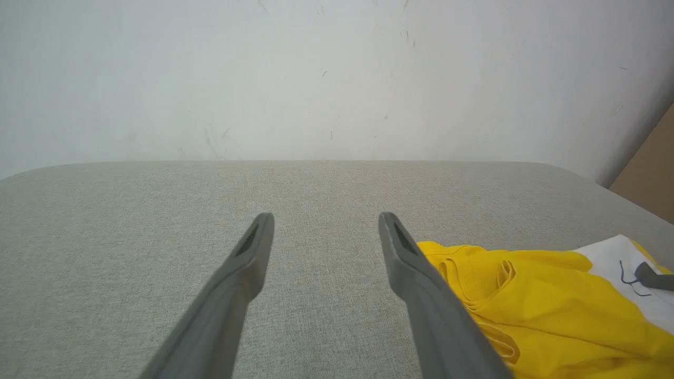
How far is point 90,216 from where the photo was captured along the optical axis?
268 mm

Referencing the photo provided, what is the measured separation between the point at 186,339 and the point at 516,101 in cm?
81.6

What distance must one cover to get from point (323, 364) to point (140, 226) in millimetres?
222

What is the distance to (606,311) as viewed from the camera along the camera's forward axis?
0.175m

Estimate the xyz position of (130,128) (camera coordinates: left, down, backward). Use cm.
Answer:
(40.4, -10.5, -50.3)

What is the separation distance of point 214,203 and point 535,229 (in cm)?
38.9

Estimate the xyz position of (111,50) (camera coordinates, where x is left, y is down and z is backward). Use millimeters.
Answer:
(387, -227, -432)

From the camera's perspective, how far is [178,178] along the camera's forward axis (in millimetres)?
347

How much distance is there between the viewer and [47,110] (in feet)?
1.486

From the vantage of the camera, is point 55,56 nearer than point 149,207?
No

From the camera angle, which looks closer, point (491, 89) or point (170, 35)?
point (170, 35)

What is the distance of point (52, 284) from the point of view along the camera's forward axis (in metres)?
0.195

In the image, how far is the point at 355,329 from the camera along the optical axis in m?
0.189

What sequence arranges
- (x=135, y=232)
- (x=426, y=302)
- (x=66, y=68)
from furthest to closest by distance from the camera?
(x=66, y=68)
(x=135, y=232)
(x=426, y=302)

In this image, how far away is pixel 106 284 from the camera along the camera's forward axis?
0.199 meters

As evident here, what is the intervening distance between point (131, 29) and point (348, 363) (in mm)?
577

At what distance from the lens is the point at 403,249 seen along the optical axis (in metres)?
0.084
